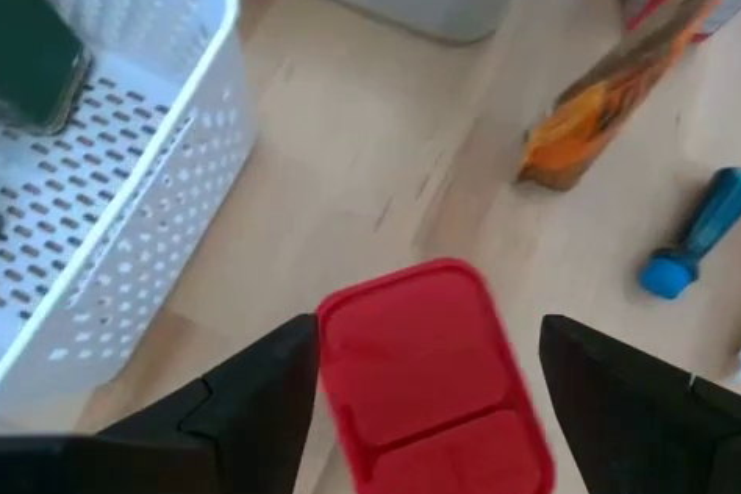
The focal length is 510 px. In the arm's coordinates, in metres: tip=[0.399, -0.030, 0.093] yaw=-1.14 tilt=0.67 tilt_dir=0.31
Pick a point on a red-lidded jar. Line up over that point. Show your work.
Red-lidded jar: pixel (429, 393)
Going straight down, the gripper lands at: (423, 350)
Offset right in the picture ~ 0.001 m
Offset up in the picture ~ -0.010 m
Picture right, in the arm's axes = (cos(yaw), sin(yaw)) = (cos(-1.14), sin(-1.14)) = (0.418, -0.909)
Picture up, in the arm's axes = (-sin(yaw), cos(yaw)) = (0.909, 0.418)
Move = offset right * picture right + offset up * picture up = 0.001 * (0.418, -0.909) + (-0.010) * (0.909, 0.418) = (-0.009, -0.005) m
Goal = tip + move = (0.399, -0.030) + (-0.009, -0.005) = (0.390, -0.035) m
Distance to move = sqrt((-0.009)**2 + (-0.005)**2) = 0.010 m
Lined up before the move (within 0.02 m)? 0.010 < 0.02, so yes
